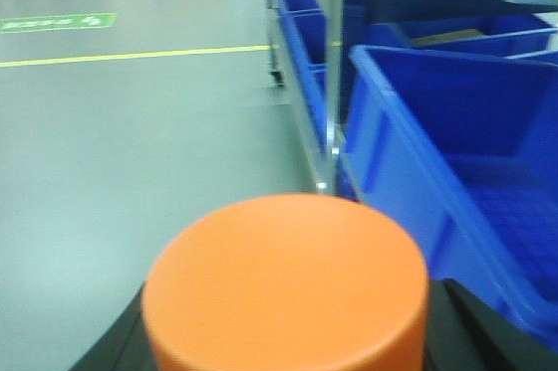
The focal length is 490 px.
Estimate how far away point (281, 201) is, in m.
0.097
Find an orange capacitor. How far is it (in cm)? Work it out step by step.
Pixel: (285, 300)
Endpoints: (143, 316), (426, 316)
Size in pixels = 426 - 143 = 283 px
Actual size ≈ 4.3 cm
Distance = focal length × actual size / size in pixels = 490 × 4.3 / 283 = 7.4 cm
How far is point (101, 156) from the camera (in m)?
2.019
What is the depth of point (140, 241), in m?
1.640
